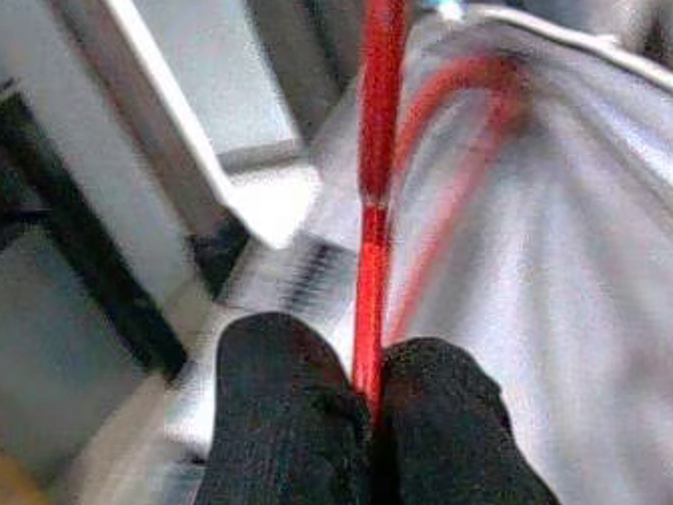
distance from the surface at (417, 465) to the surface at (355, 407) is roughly 0.010 m
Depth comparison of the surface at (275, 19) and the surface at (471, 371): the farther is the surface at (275, 19).
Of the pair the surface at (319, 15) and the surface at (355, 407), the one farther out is the surface at (319, 15).
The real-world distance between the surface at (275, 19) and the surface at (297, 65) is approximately 0.068 m.
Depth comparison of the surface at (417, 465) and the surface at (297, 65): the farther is the surface at (297, 65).
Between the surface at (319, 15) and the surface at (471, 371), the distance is 1.064 m.
